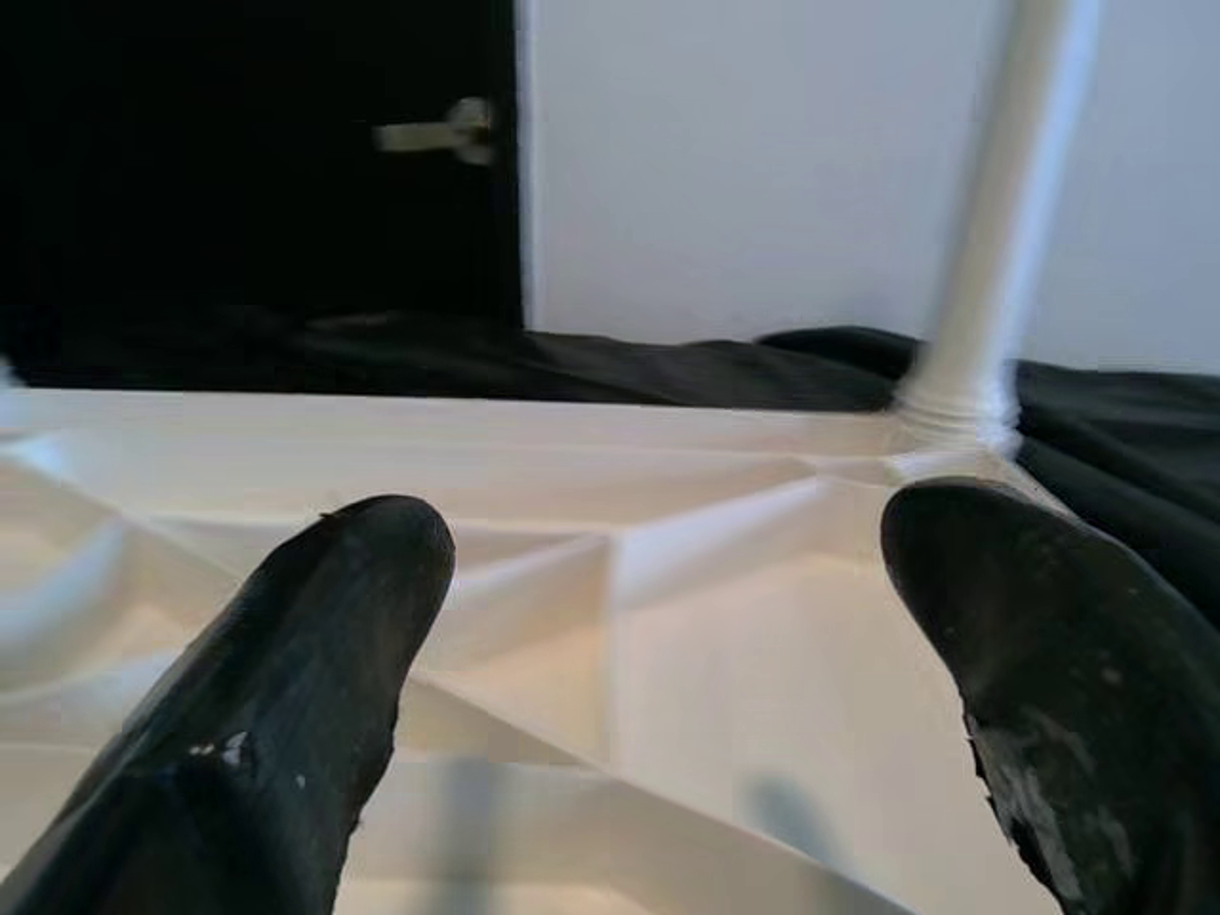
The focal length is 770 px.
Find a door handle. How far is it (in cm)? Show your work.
Pixel: (445, 136)
Edge pixels: (372, 131), (490, 131)
Span in pixels = 490 - 372 = 118 px
Physical span ≈ 12.2 cm
Depth = focal length · physical span / span in pixels = 770 · 12.2 / 118 = 79.6 cm
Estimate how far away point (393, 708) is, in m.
0.084
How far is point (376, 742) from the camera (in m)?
0.079
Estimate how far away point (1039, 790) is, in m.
0.071
